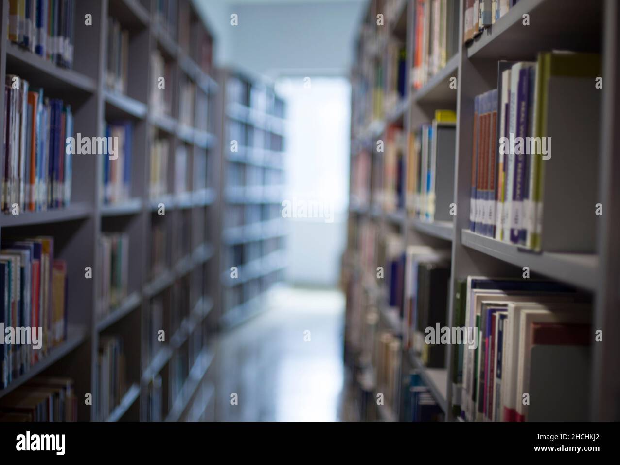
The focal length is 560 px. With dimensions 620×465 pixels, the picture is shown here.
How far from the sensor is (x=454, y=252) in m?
1.31

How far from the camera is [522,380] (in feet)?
3.26

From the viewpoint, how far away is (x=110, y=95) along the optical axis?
193 cm

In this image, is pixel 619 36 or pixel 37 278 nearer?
pixel 619 36

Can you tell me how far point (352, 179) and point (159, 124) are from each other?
6.40ft

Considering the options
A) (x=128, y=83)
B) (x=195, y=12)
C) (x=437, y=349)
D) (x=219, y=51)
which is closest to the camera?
(x=437, y=349)

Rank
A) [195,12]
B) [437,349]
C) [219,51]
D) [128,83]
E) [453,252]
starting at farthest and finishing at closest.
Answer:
[219,51]
[195,12]
[128,83]
[437,349]
[453,252]

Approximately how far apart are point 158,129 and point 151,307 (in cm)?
93

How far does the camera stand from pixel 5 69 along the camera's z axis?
4.34ft

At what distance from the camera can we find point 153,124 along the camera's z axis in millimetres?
2675

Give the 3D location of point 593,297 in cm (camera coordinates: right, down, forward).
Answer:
(52, 12, 104)

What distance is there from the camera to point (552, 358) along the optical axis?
3.10ft

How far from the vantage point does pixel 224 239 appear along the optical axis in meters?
5.33

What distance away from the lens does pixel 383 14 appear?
8.94ft

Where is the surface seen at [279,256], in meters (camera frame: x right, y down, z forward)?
(-0.39, 0.30, 7.28)

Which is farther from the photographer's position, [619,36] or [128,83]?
[128,83]

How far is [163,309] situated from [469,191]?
2211mm

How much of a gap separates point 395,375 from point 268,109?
484cm

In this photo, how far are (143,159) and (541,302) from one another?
1.87 meters

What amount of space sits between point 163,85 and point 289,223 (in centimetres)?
509

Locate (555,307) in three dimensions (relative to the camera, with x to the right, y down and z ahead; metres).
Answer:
(0.43, 0.13, 1.00)

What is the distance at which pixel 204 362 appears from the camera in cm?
427
